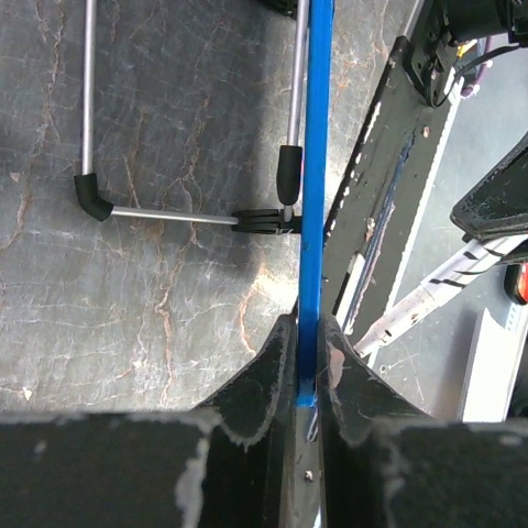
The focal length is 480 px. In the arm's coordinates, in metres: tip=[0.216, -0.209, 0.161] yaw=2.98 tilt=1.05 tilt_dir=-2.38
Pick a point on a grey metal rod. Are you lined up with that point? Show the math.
Grey metal rod: at (122, 211)
Spot straight below the gripper: (97, 277)
Gap right in the picture ≈ 0.014 m
Gap up in the picture ≈ 0.035 m
Picture right, in the arm's axes = (cos(yaw), sin(yaw)) = (cos(2.98), sin(2.98)) = (-0.987, 0.161)
Picture up, in the arm's axes = (-sin(yaw), cos(yaw)) = (-0.161, -0.987)
Move = gap right × picture right + gap up × picture up = 0.014 × (-0.987, 0.161) + 0.035 × (-0.161, -0.987) = (-0.019, -0.032) m
New position = tip + move = (0.216, -0.209) + (-0.019, -0.032) = (0.197, -0.241) m
Length of the move = √((-0.019)² + (-0.032)²) = 0.037 m
Lined up (within 0.02 m)? 0.037 ≥ 0.02, so no
